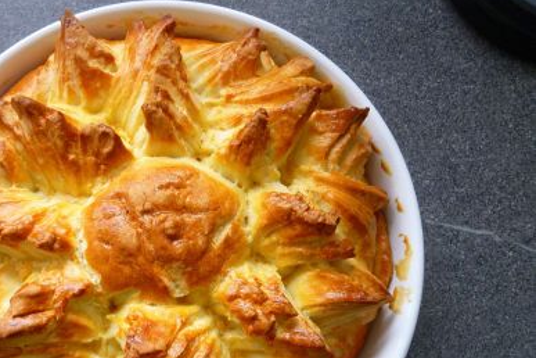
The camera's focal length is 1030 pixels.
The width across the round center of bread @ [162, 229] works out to 8.2 centimeters.
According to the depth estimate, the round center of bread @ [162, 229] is 54.8 centimeters from the camera.
